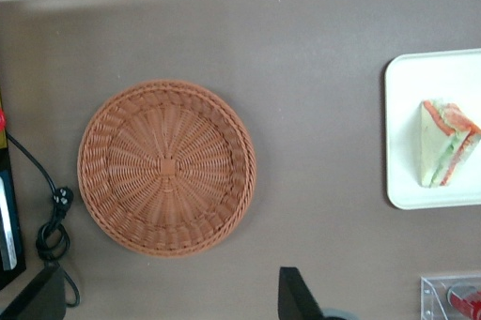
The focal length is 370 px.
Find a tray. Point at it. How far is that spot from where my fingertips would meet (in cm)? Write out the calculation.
Where the fingertips would meet: at (174, 272), depth ≈ 16.3 cm
Tray: at (425, 84), depth ≈ 61.5 cm
Ahead = object depth − fingertip depth = 61.5 − 16.3 = 45.2 cm
Right of the fingertips ≈ 39.2 cm
Down from the fingertips ≈ -17.3 cm
Distance = √(ahead² + right² + down²) = √(45.2² + 39.2² + (-17.3)²) = 62.3 cm
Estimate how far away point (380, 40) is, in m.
0.611
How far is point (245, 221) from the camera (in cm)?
65.5
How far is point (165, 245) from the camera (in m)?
0.620
